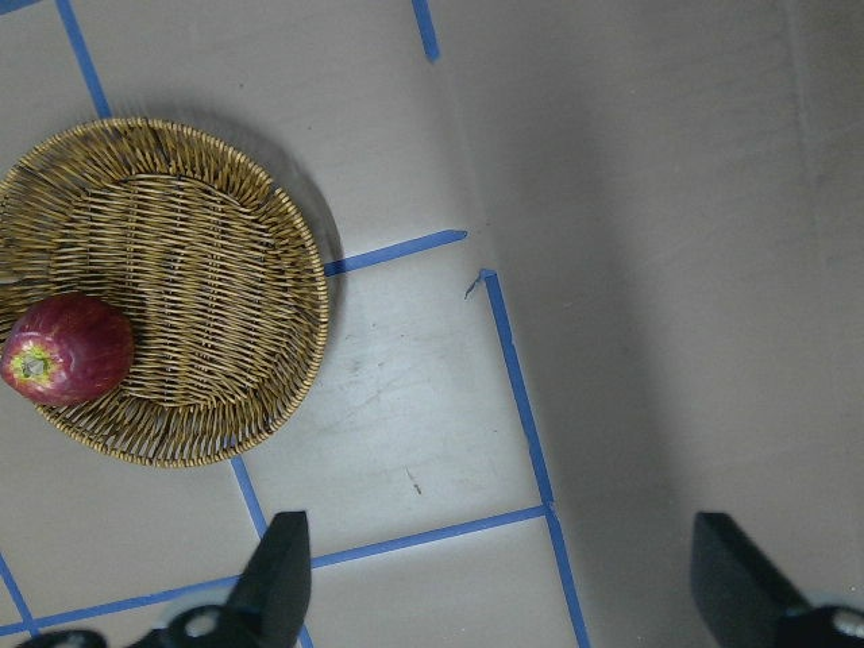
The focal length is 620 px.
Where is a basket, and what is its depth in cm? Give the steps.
Position in the image: (142, 215)
Endpoints: (164, 122), (164, 466)
Span in the image = 466 - 122 = 344 px
Real span ≈ 24.9 cm
Depth = focal length · real span / span in the image = 620 · 24.9 / 344 = 44.9 cm
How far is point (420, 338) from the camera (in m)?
0.48
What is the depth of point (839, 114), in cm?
43.7
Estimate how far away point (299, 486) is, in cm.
50.5
